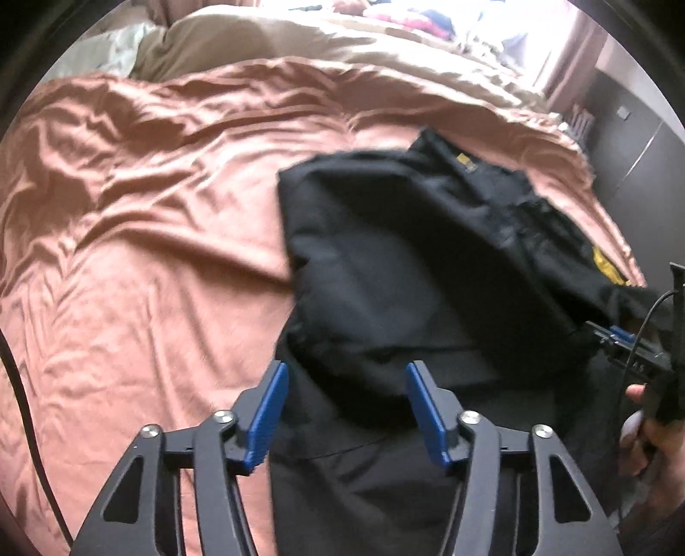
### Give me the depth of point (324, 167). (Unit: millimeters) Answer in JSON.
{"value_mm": 267}

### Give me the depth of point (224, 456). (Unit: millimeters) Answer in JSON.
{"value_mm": 71}

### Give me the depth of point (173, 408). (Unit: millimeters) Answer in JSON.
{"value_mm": 148}

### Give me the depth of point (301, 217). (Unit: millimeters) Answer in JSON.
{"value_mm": 231}

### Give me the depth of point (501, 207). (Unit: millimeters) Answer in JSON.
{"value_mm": 309}

